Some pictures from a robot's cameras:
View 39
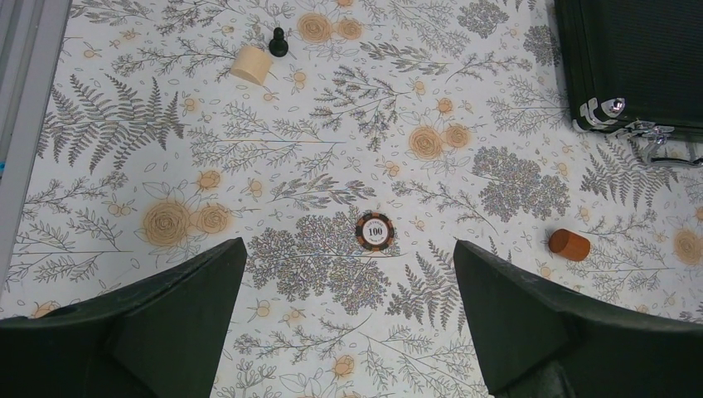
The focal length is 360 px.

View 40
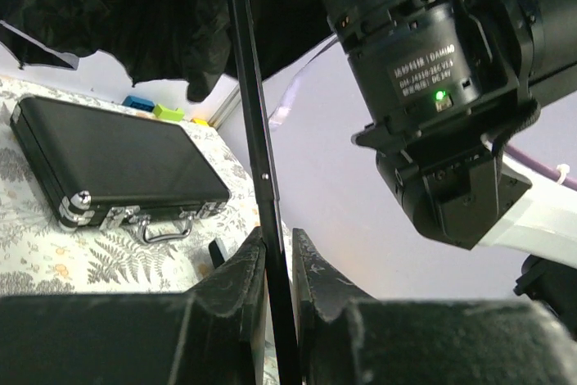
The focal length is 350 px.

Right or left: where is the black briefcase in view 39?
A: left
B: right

B

